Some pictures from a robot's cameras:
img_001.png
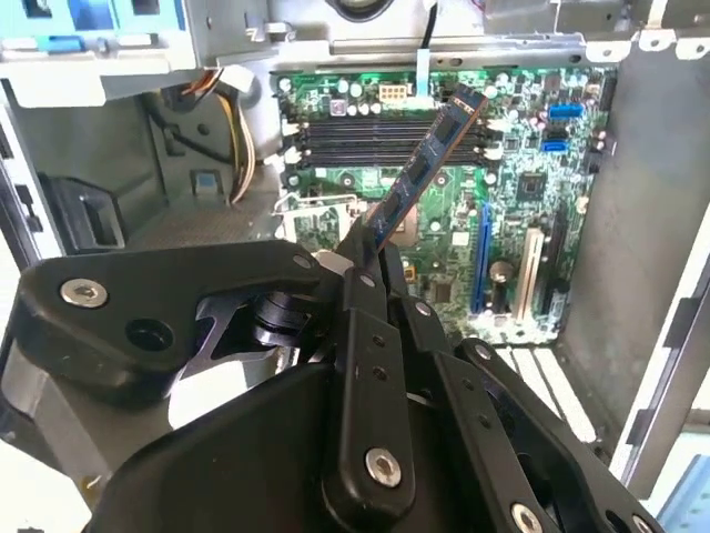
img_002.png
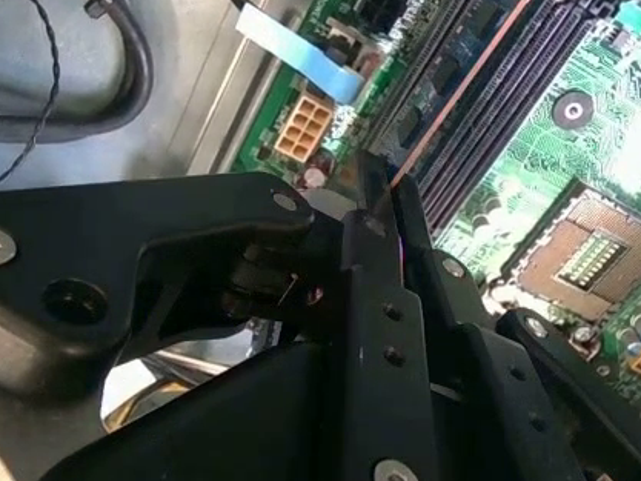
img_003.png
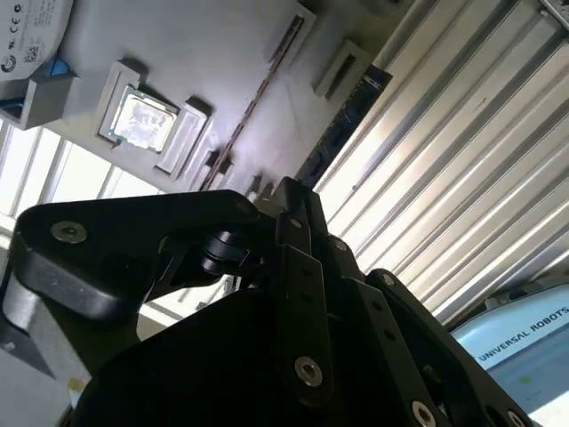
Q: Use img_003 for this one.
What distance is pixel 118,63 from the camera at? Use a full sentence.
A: The distance between the camera and pixel 118,63 comes out to 21.4 centimeters.
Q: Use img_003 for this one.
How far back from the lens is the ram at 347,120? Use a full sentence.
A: Looking through the camera, the ram at 347,120 is about 14.7 centimeters away.
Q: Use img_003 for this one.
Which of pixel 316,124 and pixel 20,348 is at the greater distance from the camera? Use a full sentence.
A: Between pixel 316,124 and pixel 20,348, the greater distance from the camera belongs to pixel 316,124.
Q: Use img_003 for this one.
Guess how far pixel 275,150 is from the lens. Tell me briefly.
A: Measured from the camera, pixel 275,150 is 24.4 centimeters away.
